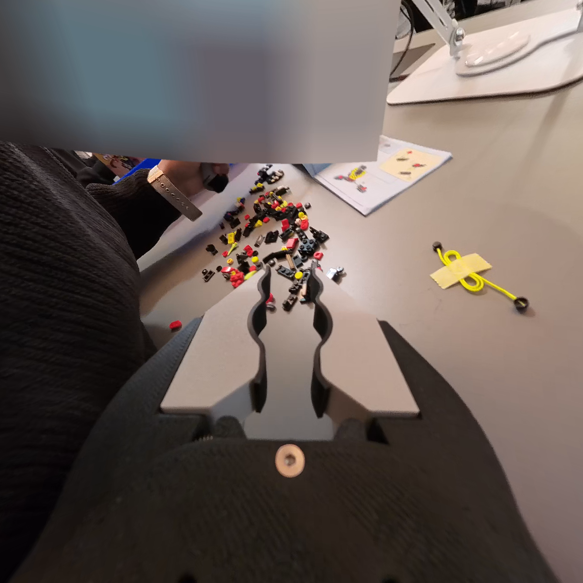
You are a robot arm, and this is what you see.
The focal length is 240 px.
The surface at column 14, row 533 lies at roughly 4.2 inches from the camera.
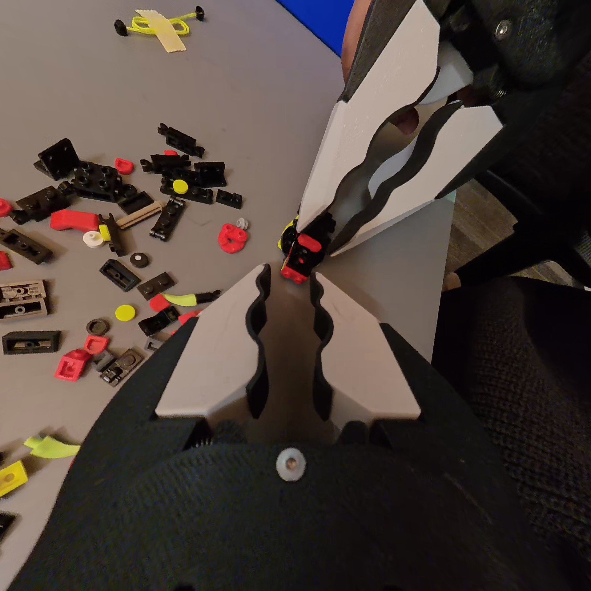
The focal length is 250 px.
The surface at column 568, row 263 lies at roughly 10.4 inches from the camera.
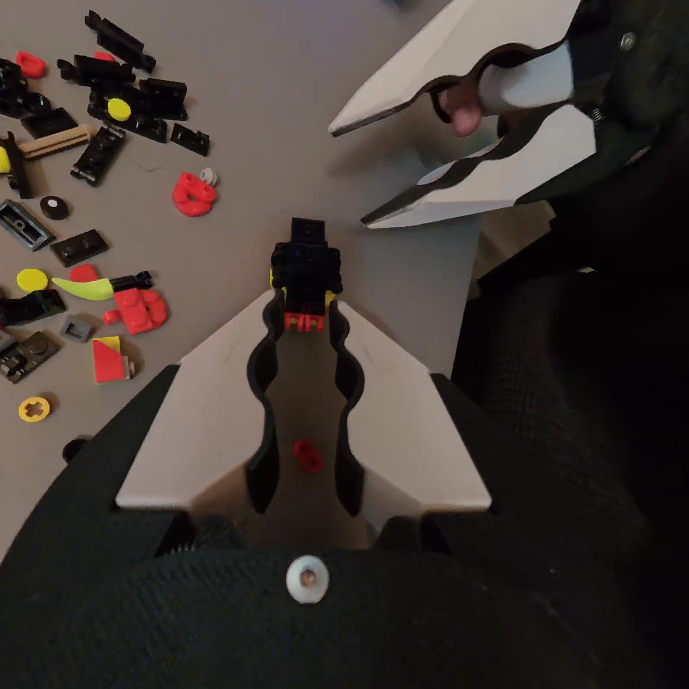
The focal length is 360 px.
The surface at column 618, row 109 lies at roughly 6.2 inches from the camera.
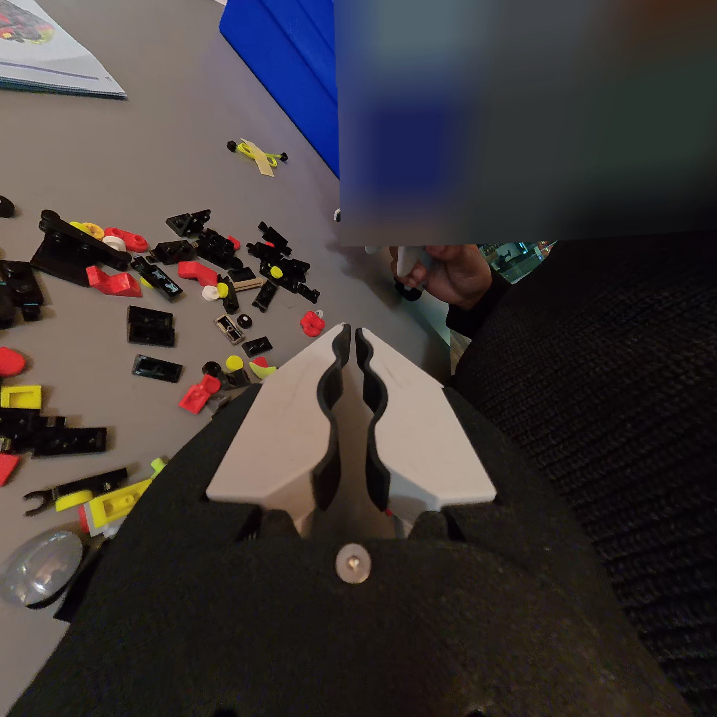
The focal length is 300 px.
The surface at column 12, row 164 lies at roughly 4.6 inches from the camera.
